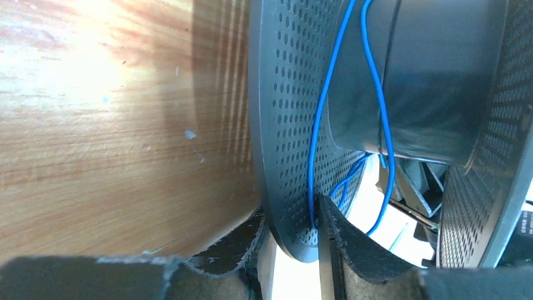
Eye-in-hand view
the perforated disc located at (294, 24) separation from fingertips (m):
0.080
